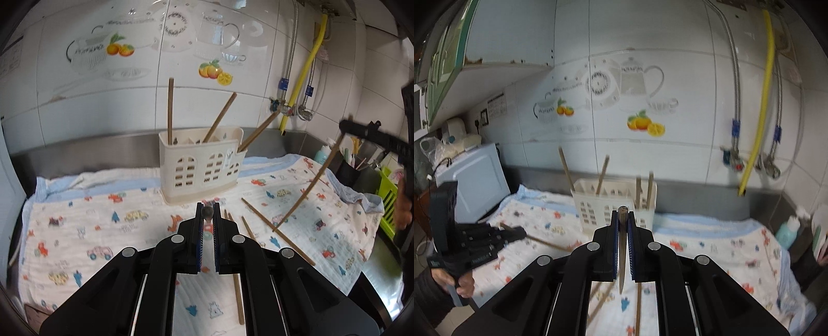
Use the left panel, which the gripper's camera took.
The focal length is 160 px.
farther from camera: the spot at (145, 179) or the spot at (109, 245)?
The spot at (145, 179), by depth.

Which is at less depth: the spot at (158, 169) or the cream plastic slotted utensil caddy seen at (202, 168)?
The cream plastic slotted utensil caddy seen at (202, 168) sits closer.

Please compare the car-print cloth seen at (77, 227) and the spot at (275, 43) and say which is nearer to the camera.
It's the car-print cloth seen at (77, 227).

